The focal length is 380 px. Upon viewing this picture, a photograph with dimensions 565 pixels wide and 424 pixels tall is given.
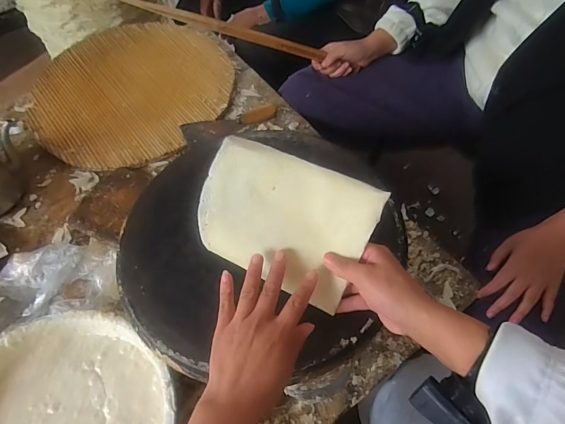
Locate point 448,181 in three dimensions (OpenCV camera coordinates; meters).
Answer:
(0.528, -0.095, 1.206)

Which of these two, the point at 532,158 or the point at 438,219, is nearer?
the point at 532,158

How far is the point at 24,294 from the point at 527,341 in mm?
724

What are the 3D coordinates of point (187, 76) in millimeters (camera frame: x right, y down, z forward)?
(-212, -303, 885)

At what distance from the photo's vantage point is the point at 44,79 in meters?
0.907

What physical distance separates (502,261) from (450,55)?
393 mm

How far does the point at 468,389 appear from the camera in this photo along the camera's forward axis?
31.2cm

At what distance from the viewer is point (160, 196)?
1.742 feet

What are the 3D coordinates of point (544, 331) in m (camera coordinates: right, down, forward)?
(0.669, 0.307, 0.941)

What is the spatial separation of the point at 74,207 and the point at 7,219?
13.0cm

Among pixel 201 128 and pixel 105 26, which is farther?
pixel 105 26

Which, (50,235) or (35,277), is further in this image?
(50,235)

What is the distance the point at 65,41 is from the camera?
1.039 m

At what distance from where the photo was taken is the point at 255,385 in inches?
13.57

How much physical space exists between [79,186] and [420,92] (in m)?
0.692

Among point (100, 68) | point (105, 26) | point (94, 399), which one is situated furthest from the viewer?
point (105, 26)

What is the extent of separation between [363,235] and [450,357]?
0.460ft

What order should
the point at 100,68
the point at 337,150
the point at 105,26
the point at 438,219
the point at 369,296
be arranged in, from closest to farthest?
the point at 369,296, the point at 337,150, the point at 100,68, the point at 105,26, the point at 438,219

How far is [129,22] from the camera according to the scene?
102.1 centimetres

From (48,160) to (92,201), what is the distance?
170 mm

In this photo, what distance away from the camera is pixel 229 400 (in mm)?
334

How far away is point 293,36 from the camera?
40.18 inches

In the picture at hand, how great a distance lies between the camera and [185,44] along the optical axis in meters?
0.946
